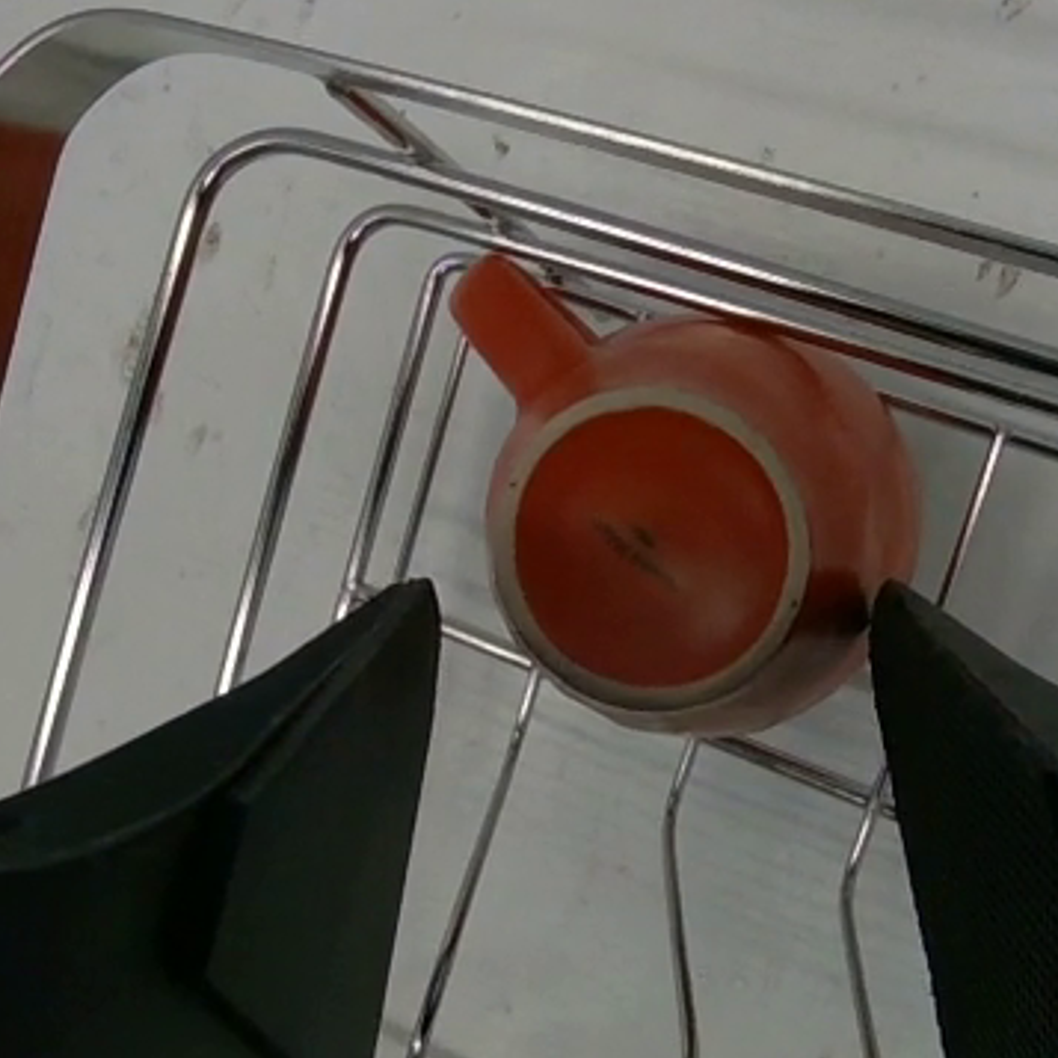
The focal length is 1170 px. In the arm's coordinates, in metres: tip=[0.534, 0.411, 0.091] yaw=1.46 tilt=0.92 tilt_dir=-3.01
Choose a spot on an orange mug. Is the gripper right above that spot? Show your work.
Orange mug: at (703, 487)
Going straight down, the gripper lands at: (647, 564)
Gap right in the image ≈ 0.011 m
Gap up in the image ≈ 0.011 m
Image right, in the arm's axes = (cos(yaw), sin(yaw)) = (cos(1.46), sin(1.46)) = (0.111, 0.994)
Image up, in the arm's axes = (-sin(yaw), cos(yaw)) = (-0.994, 0.111)
Move = gap right · image right + gap up · image up = 0.011 · (0.111, 0.994) + 0.011 · (-0.994, 0.111) = (-0.010, 0.012) m
Target = tip + move = (0.534, 0.411) + (-0.010, 0.012) = (0.524, 0.423) m
Length of the move = √((-0.010)² + 0.012²) = 0.016 m
Lined up (within 0.02 m)? 0.016 < 0.02, so yes
